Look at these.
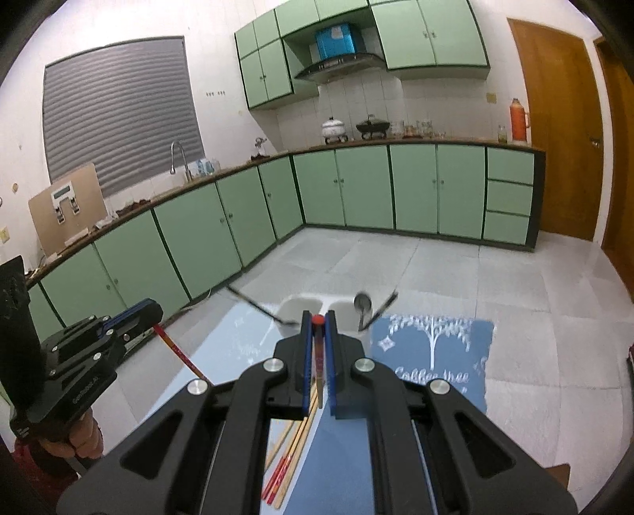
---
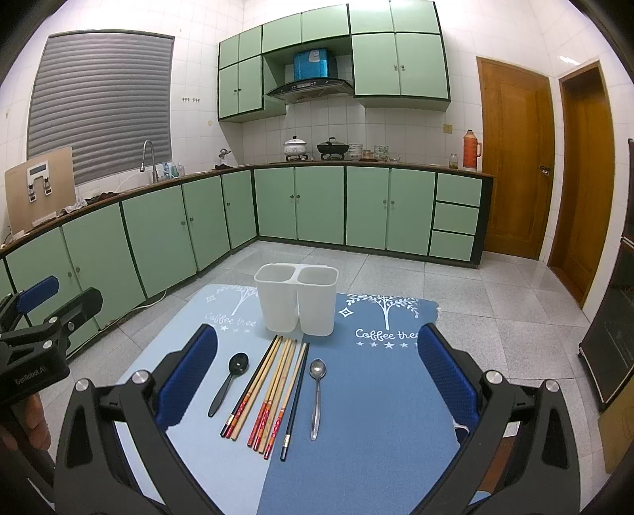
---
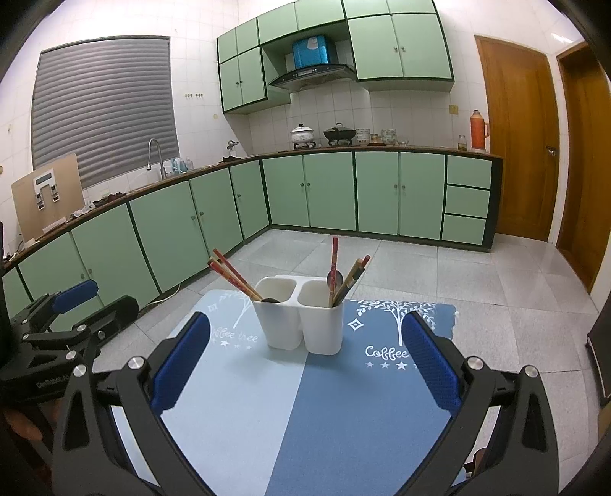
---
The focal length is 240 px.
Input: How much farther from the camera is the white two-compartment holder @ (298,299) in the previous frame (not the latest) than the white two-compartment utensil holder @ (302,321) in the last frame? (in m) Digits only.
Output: 0.08
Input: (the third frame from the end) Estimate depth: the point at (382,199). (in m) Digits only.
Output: 1.88
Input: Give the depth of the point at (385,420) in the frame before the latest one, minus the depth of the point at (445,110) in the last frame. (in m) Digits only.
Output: -1.30
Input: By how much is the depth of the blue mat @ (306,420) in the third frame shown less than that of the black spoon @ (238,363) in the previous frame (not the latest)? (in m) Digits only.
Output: 0.10
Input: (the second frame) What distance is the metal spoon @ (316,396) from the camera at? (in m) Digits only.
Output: 0.33
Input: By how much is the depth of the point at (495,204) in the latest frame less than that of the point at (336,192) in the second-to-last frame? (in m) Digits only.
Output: 0.67
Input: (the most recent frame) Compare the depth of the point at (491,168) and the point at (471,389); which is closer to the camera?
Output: point at (471,389)
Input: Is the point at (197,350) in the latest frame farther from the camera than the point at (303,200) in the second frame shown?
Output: No
